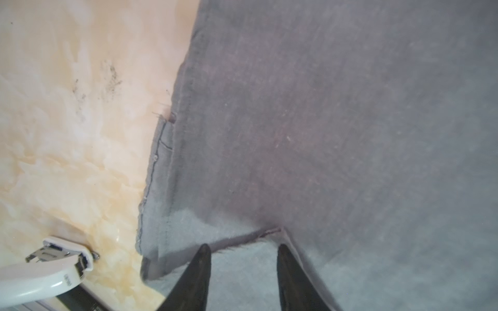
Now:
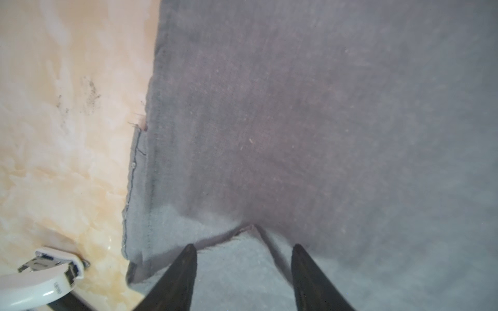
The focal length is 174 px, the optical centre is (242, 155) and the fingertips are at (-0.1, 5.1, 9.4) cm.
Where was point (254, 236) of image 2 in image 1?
[282, 239]
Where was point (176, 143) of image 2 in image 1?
[204, 137]
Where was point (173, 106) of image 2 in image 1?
[205, 96]
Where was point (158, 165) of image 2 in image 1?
[183, 159]
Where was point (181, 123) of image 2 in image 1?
[212, 116]
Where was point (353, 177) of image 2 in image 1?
[399, 183]
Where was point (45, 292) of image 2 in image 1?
[53, 284]
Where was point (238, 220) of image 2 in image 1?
[264, 221]
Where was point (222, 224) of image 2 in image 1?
[246, 224]
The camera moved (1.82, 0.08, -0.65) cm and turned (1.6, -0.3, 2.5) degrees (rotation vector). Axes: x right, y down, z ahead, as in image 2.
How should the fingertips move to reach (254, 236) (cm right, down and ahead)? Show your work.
In image 1: (282, 239)
Lens distortion: small
Without the rotation = (282, 239) rotated by (-1.6, 0.3, -2.5) degrees = (287, 243)
Disparity in x = 287 − 254 = 33 px
Pixels from centre = 287 − 242 = 45 px
Depth = (focal length × move right − pixels from centre × move ahead) ÷ disparity = (174 × 1.82 − 45 × (-0.65)) ÷ 33 = (316.68 − (-29.25)) ÷ 33 = 345.93 ÷ 33 = 10.5 cm
Right of the camera ≈ 0.7 cm
Down from the camera ≈ 4.6 cm
Offset = (right, down, depth) − fingertips = (0.7, 4.6, 10.5) − (-0.1, 5.1, 9.4) = (0.8, -0.5, 1.1) cm
Between the fingers? maybe
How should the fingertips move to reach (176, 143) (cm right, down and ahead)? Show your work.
In image 1: (204, 137)
Lens distortion: small
Without the rotation = (204, 137) rotated by (-1.6, 0.3, -2.5) degrees = (204, 144)
Disparity in x = 204 − 176 = 28 px
Pixels from centre = 204 − 242 = -38 px
Depth = (focal length × move right − pixels from centre × move ahead) ÷ disparity = (174 × 1.82 − (-38) × (-0.65)) ÷ 28 = (316.68 − 24.7) ÷ 28 = 291.98 ÷ 28 = 10.4 cm
Right of the camera = (x − centre x) × depth ÷ focal length = (176 − 242) × 10.4 ÷ 174 = -3.9 cm
Down from the camera = (y − centre y) × depth ÷ focal length = (143 − 155) × 10.4 ÷ 174 = -0.7 cm
Offset = (right, down, depth) − fingertips = (-3.9, -0.7, 10.4) − (-0.1, 5.1, 9.4) = (-3.8, -5.8, 1.0) cm
Between the fingers? no
